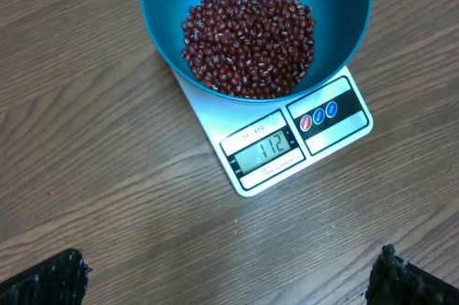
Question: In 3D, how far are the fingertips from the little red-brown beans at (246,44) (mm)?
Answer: roughly 215 millimeters

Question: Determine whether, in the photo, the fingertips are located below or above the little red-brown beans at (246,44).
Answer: below

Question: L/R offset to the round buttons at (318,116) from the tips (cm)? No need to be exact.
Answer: 8 centimeters right

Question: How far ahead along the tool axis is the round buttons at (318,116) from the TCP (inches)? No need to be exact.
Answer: roughly 8 inches

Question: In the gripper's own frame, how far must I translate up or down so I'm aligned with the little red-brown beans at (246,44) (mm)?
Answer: 49 millimeters up

